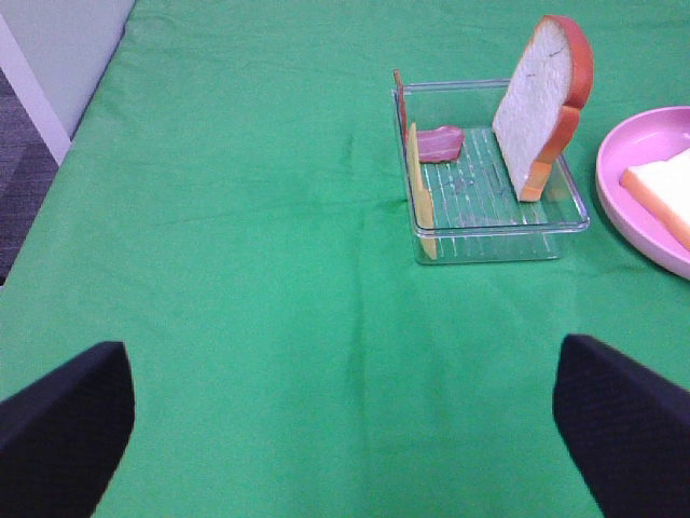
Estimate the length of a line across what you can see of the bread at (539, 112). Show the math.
Real span ≈ 13.5 cm
Endpoints: (511, 178), (577, 25)
Apparent span = sqrt((577 - 511)^2 + (178 - 25)^2) = 167 px
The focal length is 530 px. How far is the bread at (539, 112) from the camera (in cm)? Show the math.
Distance = focal length * real span / apparent span = 530 * 13.5 / 167 = 42.8 cm
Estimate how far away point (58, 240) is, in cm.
46.7
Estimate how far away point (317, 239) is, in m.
0.460
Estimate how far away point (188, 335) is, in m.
0.403
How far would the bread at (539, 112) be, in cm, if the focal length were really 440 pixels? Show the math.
Distance = focal length * real span / apparent span = 440 * 13.5 / 167 = 35.6 cm
